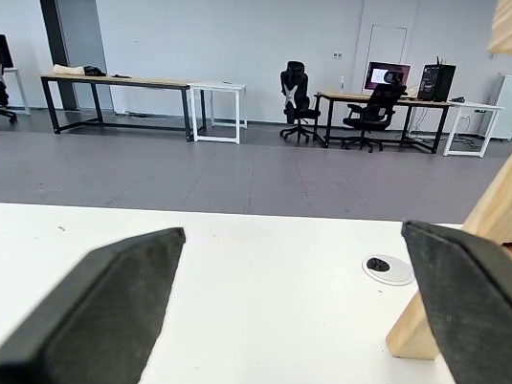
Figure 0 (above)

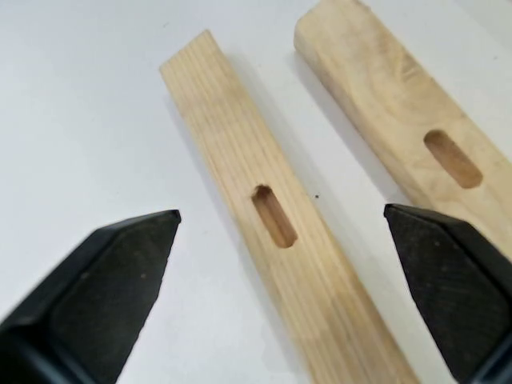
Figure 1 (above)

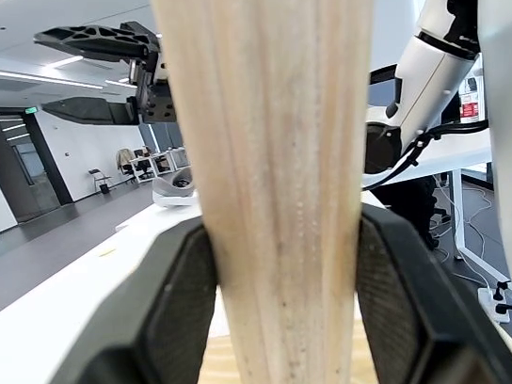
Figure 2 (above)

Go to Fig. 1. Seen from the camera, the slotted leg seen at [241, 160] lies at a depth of 0.126 m.
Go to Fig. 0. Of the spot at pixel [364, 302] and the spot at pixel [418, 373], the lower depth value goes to the spot at pixel [418, 373].
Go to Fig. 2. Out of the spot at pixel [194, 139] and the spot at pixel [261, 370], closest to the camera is the spot at pixel [194, 139].
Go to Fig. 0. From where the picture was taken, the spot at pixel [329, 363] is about 0.220 m away.
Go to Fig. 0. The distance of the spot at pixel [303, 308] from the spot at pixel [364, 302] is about 0.066 m.
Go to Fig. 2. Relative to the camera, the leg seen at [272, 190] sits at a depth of 0.068 m.
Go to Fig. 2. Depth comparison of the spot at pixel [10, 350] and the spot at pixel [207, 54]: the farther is the spot at pixel [10, 350].
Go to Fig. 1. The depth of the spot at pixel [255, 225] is 0.117 m.
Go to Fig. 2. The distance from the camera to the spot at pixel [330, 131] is 0.065 m.
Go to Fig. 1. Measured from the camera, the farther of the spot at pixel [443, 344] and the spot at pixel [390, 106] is the spot at pixel [390, 106].
